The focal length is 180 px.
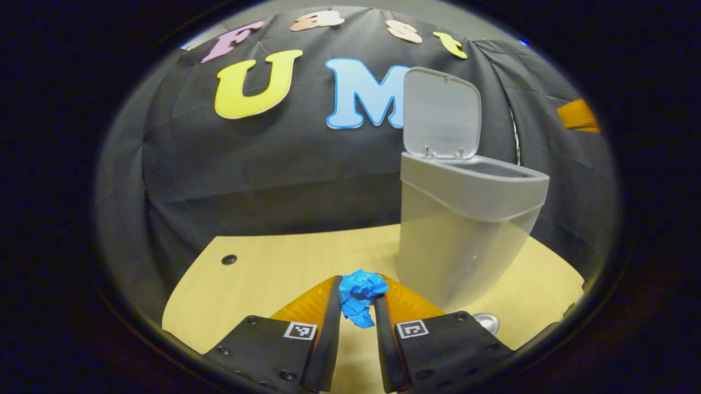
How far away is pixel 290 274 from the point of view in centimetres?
37.7

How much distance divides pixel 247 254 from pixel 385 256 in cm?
40.9

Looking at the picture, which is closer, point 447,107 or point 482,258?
point 482,258

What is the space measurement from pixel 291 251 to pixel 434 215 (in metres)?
0.41

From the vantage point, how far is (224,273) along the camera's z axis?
347 mm

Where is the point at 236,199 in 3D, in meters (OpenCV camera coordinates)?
(-0.425, -0.005, 0.545)

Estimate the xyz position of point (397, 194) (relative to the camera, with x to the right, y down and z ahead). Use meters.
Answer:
(0.176, -0.027, 0.660)

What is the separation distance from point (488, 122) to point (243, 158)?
91.6cm

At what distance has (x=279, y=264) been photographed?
0.41 m

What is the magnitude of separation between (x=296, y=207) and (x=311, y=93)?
0.46 metres

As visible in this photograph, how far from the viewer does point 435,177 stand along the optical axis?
0.644 ft

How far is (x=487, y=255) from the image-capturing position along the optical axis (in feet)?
0.53

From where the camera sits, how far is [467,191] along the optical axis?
14.5cm

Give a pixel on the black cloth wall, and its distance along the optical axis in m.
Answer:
(274, 175), 0.544 m

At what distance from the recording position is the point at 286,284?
13.44 inches

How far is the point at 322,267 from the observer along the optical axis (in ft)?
1.33

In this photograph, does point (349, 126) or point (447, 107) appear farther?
point (349, 126)

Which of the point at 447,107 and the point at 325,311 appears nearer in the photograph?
the point at 325,311
